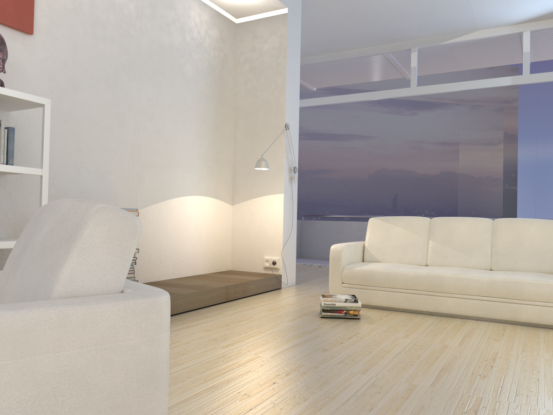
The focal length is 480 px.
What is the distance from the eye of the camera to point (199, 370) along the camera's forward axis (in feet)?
8.23

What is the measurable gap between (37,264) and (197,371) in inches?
50.4

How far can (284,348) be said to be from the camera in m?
2.97

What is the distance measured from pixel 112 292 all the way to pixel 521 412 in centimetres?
178

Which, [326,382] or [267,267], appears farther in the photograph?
[267,267]

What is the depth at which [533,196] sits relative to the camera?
21.5 ft

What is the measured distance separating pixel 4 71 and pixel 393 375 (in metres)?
3.03

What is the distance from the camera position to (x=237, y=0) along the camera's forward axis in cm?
538

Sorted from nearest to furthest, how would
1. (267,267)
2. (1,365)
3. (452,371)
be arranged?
(1,365) < (452,371) < (267,267)

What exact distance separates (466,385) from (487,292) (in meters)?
1.72

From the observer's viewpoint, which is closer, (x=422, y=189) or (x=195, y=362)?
(x=195, y=362)

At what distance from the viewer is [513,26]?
671cm

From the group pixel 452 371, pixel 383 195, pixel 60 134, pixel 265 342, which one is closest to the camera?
pixel 452 371

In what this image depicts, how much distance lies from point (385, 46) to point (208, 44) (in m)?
3.41

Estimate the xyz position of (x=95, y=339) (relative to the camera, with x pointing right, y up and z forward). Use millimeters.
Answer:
(-472, -342, 1247)

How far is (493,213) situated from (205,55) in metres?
4.50

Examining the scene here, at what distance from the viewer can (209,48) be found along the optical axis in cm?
541

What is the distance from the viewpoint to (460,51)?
756 centimetres

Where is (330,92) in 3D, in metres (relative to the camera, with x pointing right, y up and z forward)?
(1.43, 3.06, 12.72)

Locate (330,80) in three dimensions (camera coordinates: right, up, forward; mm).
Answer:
(1044, 2472, 9309)

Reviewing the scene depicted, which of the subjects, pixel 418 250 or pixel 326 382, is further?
pixel 418 250

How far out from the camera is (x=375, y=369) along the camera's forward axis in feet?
8.51

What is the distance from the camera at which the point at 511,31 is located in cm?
672
